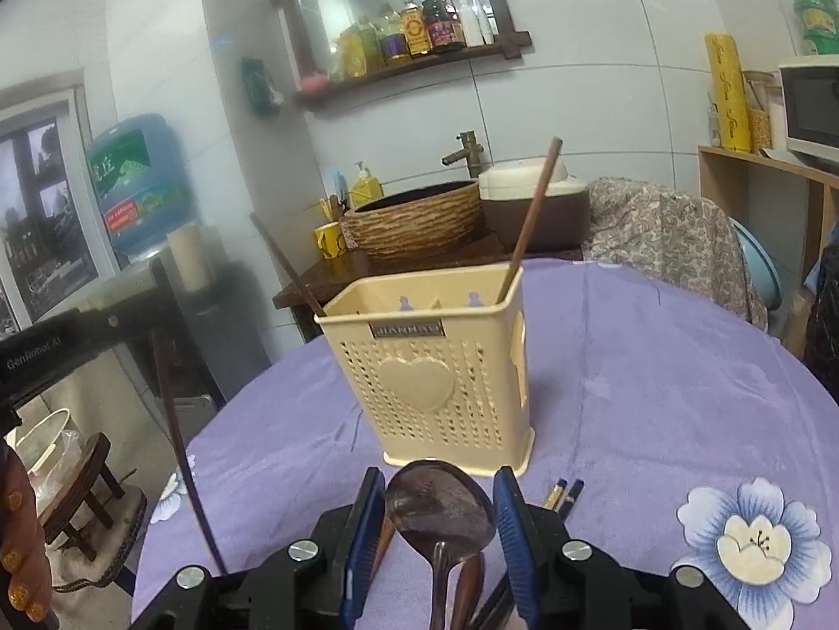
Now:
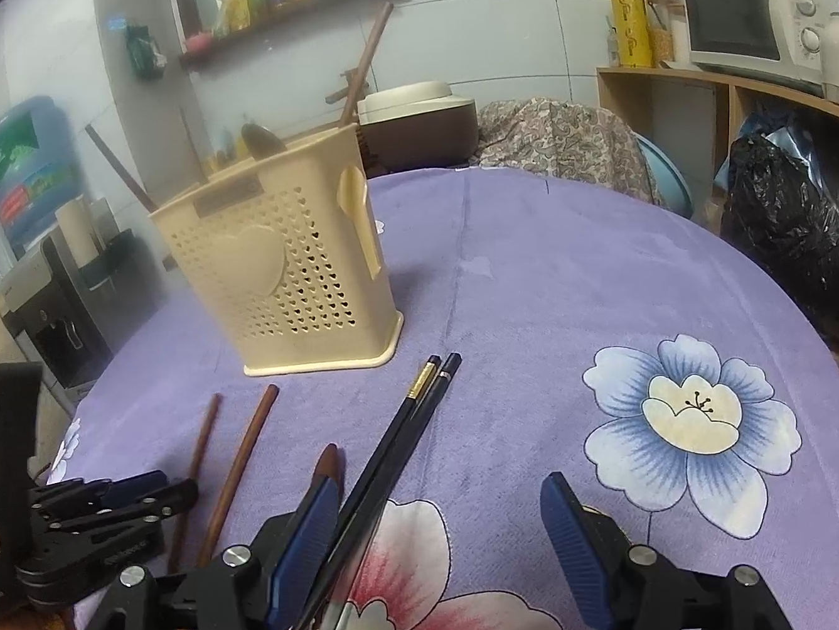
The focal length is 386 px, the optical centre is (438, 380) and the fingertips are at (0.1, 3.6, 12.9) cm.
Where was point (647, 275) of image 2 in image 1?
[740, 412]
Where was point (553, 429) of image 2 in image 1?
[648, 556]
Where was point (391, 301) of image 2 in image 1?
[528, 421]
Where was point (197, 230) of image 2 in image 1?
[369, 346]
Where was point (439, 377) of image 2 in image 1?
[566, 501]
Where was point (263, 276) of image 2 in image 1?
[428, 397]
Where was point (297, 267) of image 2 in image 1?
[462, 397]
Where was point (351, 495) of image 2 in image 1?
[490, 594]
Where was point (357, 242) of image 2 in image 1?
[517, 383]
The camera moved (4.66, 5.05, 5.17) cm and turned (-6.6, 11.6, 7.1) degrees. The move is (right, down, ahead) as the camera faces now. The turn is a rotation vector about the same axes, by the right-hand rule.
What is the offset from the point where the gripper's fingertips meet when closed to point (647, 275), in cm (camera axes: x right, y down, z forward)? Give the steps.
Match in image 1: (740, 412)
Lens distortion: too large to triangulate
Depth by eye ≈ 28.1 cm
Right of the camera ≈ 17.5 cm
Down from the camera ≈ -8.8 cm
Offset = (right, down, depth) − fingertips = (17.5, -8.8, 28.1) − (0.1, 3.6, 12.9) = (17.4, -12.4, 15.2) cm
Would closing now pinch that exact spot? no
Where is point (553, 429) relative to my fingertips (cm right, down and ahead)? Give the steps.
Match in image 1: (648, 556)
Lens distortion: too large to triangulate
Depth by eye ≈ 19.9 cm
Right of the camera ≈ 6.1 cm
Down from the camera ≈ 2.6 cm
Offset = (right, down, depth) − fingertips = (6.1, 2.6, 19.9) − (0.1, 3.6, 12.9) = (6.0, -1.0, 7.0) cm
Would closing now pinch that exact spot? no
